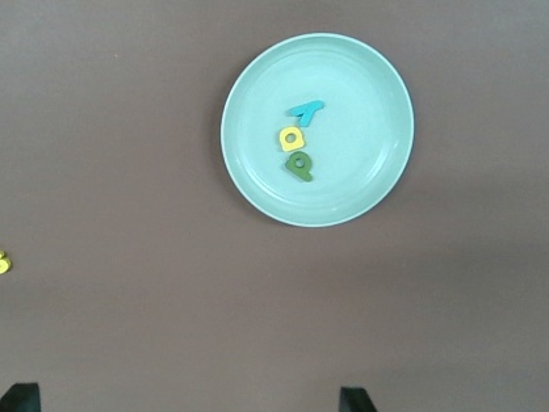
- the blue plate distance from viewpoint: 54.3 cm
- the blue plate real width: 19.8 cm
